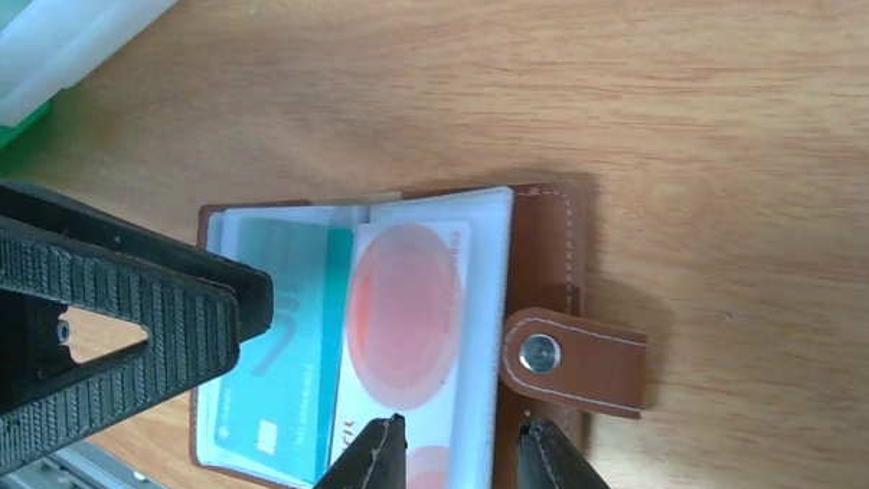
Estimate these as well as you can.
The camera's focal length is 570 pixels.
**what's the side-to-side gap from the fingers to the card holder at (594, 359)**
1.3 inches right

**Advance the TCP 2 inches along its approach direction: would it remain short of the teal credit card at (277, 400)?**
yes

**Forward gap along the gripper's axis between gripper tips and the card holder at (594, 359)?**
1.7 inches

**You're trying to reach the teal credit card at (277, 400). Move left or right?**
left

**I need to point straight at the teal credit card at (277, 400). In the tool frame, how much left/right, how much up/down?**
2.5 inches left / 2.3 inches down

